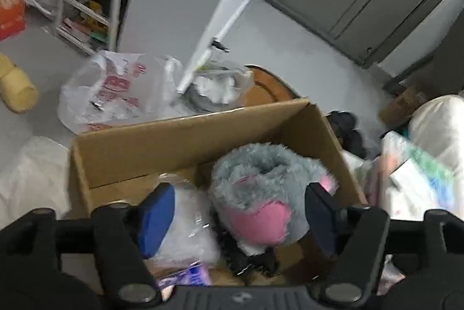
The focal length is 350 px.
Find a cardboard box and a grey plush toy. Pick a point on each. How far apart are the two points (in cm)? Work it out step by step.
Cardboard box: at (197, 141), depth ≈ 27.0 cm
Grey plush toy: at (268, 193), depth ≈ 24.6 cm
Difference in the image plane ≈ 6.4 cm
Depth difference = 27.0 - 24.6 = 2.4 cm
Total distance = √(difference in the image plane² + depth difference²) = √(6.4² + 2.4²) = 6.8 cm
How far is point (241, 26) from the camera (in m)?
1.615
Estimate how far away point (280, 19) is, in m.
1.784
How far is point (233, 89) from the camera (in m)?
1.196
